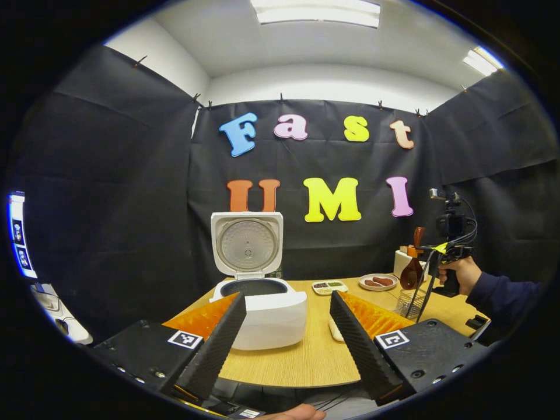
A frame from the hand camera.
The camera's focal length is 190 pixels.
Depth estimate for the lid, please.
54.5 cm
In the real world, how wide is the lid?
21.8 cm
